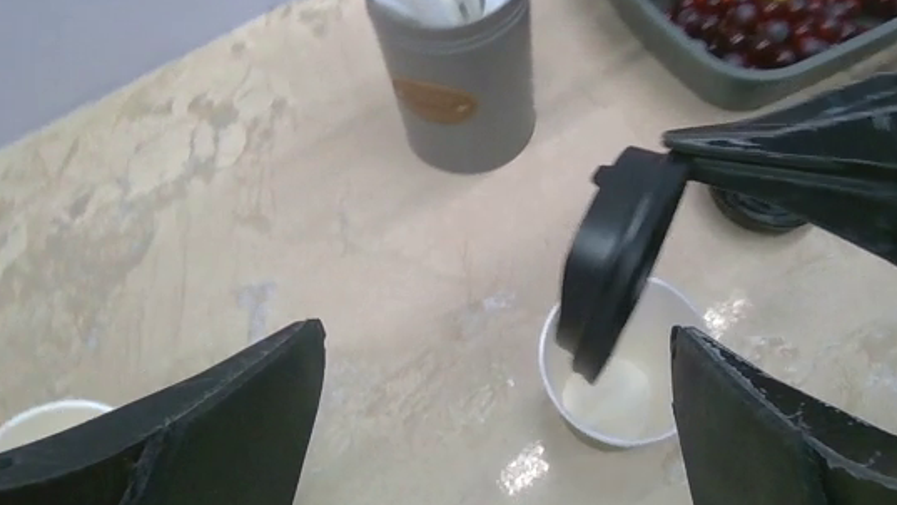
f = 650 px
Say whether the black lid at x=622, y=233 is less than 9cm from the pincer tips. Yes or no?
yes
